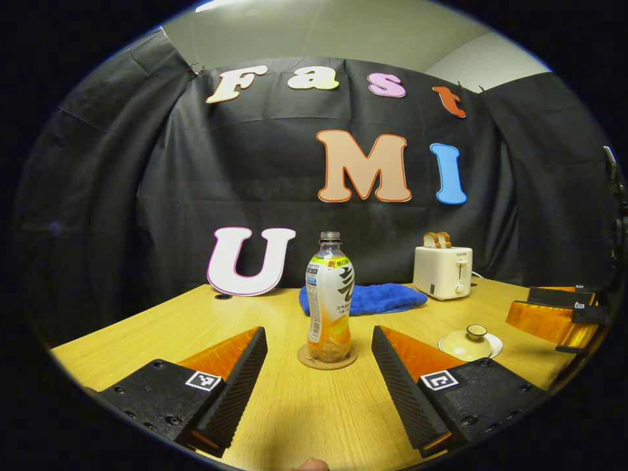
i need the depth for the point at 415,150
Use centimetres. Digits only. 72.9
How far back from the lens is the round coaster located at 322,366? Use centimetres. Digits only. 22.3
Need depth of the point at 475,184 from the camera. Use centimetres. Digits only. 67.4
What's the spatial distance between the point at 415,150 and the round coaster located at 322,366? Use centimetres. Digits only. 88.1
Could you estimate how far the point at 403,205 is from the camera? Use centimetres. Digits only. 72.3
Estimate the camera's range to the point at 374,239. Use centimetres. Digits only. 72.7
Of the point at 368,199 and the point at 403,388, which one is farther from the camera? point at 368,199
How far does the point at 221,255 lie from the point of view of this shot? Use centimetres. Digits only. 64.4
